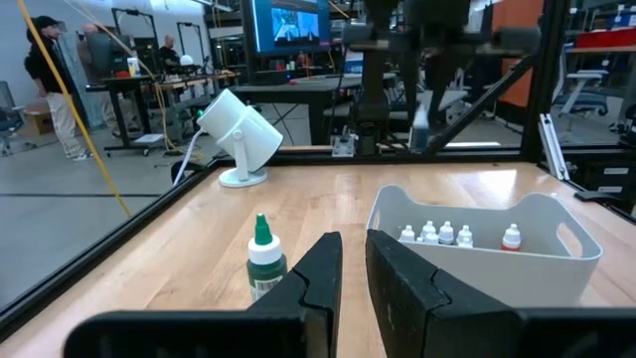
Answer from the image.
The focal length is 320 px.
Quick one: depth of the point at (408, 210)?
16.3 inches from the camera.
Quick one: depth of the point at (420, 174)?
26.1 inches from the camera.
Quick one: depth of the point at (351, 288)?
13.8 inches from the camera.
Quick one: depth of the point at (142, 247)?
17.8 inches from the camera.
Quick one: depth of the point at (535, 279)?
10.7 inches from the camera.
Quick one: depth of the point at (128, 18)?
126.6 inches from the camera.
